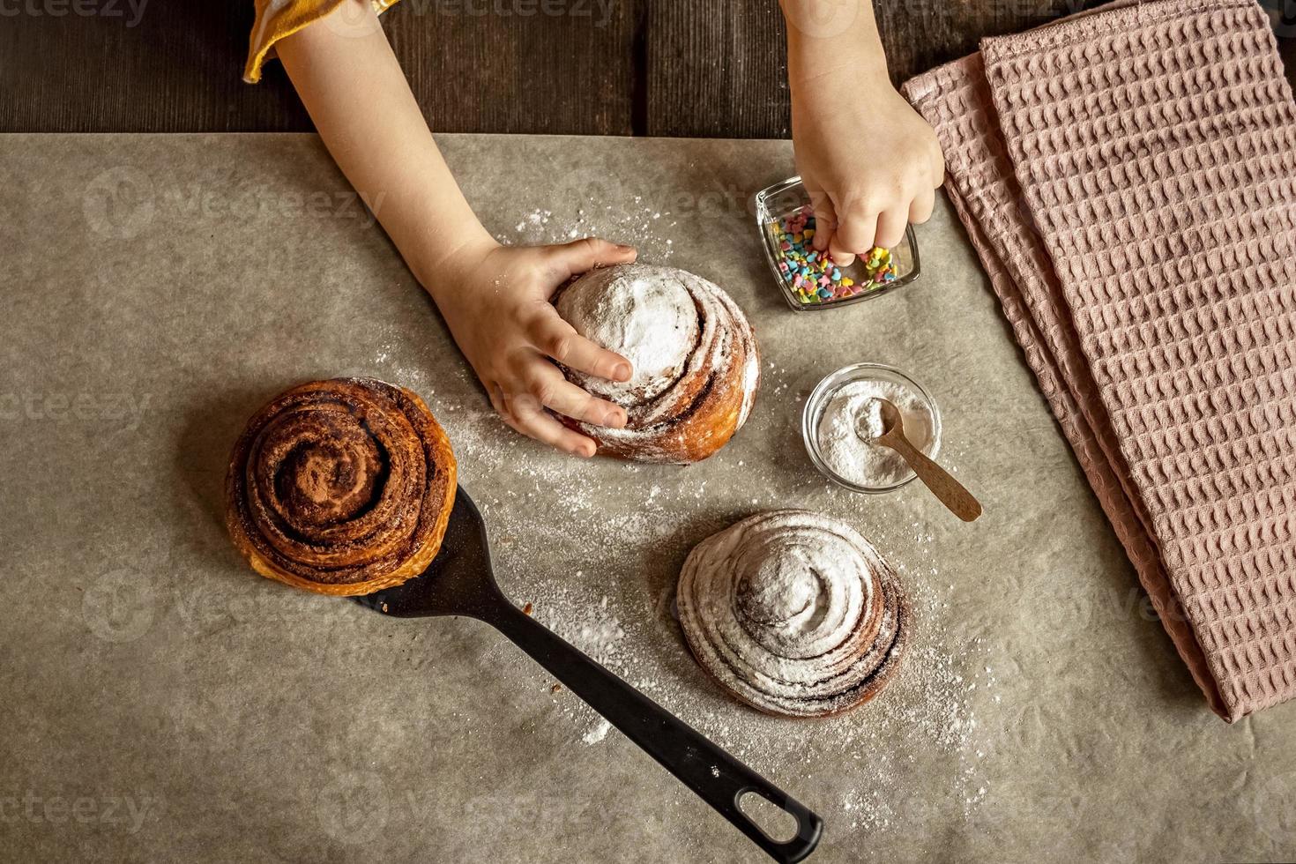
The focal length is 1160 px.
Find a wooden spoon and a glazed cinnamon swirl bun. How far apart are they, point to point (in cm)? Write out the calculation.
Wooden spoon: pixel (926, 466), depth: about 51.2 cm
Glazed cinnamon swirl bun: pixel (339, 487), depth: about 48.2 cm
Difference in the image plane: about 25.1 cm
Depth difference = 51.2 - 48.2 = 3.0 cm
Straight-line distance = sqrt(difference in the image plane^2 + depth difference^2) = sqrt(25.1^2 + 3.0^2) = 25.3 cm
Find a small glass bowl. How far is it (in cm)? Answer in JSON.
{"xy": [800, 201], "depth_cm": 55.3}
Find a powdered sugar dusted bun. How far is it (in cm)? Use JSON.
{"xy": [793, 614], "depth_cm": 48.8}
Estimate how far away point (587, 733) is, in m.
0.54
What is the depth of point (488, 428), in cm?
54.7
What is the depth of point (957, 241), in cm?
56.3
